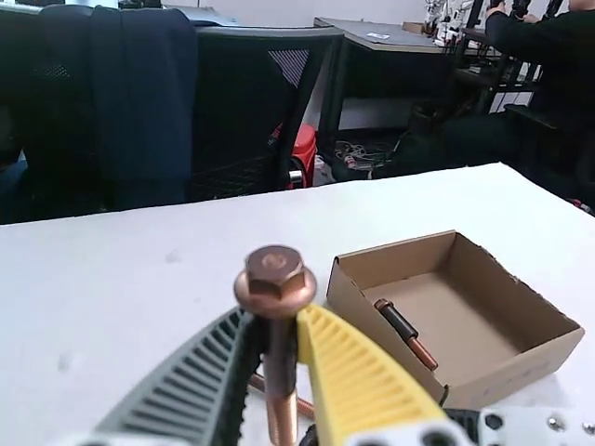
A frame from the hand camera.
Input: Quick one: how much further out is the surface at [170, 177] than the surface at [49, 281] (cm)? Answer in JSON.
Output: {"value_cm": 21}
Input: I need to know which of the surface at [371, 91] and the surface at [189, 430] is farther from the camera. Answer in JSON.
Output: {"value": "surface at [371, 91]"}
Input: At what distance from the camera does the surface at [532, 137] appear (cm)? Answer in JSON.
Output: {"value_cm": 146}
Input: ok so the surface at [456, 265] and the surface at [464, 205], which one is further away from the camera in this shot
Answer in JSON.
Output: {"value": "surface at [464, 205]"}
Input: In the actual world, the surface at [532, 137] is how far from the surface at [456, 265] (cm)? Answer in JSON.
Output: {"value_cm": 117}
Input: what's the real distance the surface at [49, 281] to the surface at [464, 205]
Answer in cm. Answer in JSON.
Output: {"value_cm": 61}
